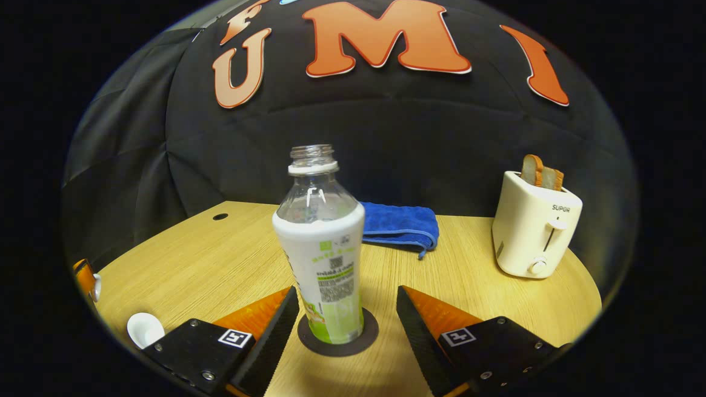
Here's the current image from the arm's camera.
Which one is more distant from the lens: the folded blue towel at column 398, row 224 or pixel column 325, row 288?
the folded blue towel at column 398, row 224
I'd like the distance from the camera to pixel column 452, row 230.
approx. 37.9 cm
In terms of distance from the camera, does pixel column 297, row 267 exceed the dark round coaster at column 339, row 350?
no
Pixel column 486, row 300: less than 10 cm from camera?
no
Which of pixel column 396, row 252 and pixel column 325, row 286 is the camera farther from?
pixel column 396, row 252
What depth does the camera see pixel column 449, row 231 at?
approx. 37.5 cm
